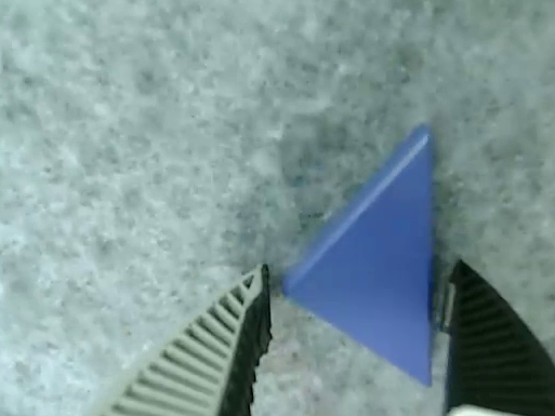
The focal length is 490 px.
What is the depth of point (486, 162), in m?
0.111
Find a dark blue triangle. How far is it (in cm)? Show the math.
Location: (378, 264)
Endpoints: (305, 252), (434, 255)
Apparent size = √((434 − 305)² + (255 − 252)²) = 129 px
Physical size ≈ 3.0 cm
Distance = focal length × physical size / apparent size = 490 × 3.0 / 129 = 11.4 cm
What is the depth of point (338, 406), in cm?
14.3
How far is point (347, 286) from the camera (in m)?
0.114
